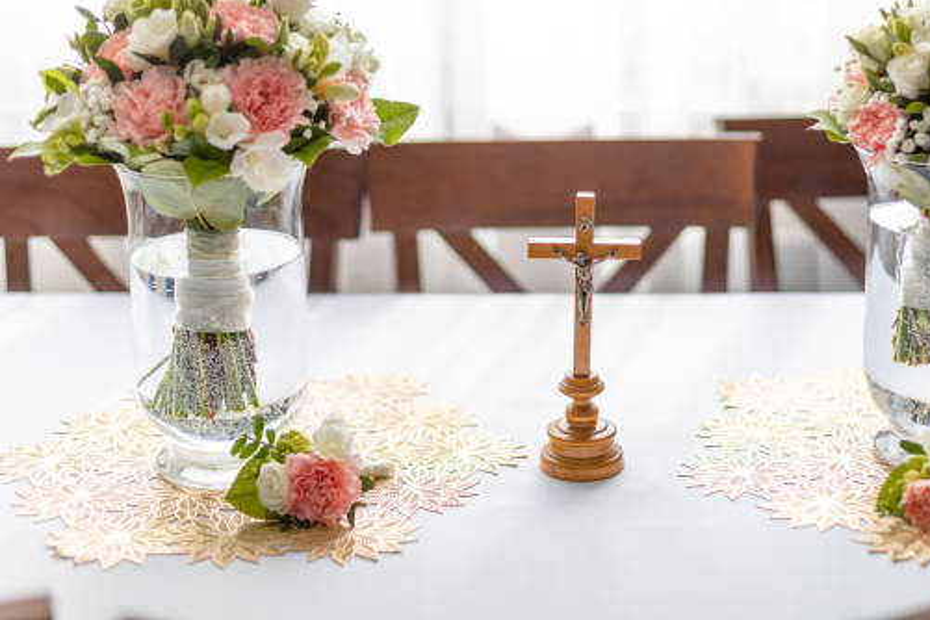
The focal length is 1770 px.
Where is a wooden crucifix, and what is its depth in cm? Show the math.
Location: (581, 385)
Opposite edges: (581, 477), (585, 192)
Size in the image = √((585 - 581)² + (477 - 192)²) = 285 px
True size ≈ 21.0 cm
Depth = focal length · true size / size in the image = 1770 · 21.0 / 285 = 130.4 cm
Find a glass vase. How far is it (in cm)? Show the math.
Location: (214, 312)
Opposite edges: (214, 182), (218, 487)
Size in the image = √((218 - 214)² + (487 - 182)²) = 305 px
True size ≈ 21.5 cm
Depth = focal length · true size / size in the image = 1770 · 21.5 / 305 = 124.8 cm
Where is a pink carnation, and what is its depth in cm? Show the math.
Location: (268, 93)
Opposite edges: (231, 65), (303, 121)
Size in the image = √((303 - 231)² + (121 - 65)²) = 91 px
True size ≈ 6.0 cm
Depth = focal length · true size / size in the image = 1770 · 6.0 / 91 = 116.7 cm
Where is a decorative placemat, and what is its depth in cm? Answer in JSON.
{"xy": [847, 472], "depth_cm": 130.7}
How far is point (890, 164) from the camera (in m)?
1.235
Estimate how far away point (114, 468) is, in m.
1.320
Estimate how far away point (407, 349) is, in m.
1.582
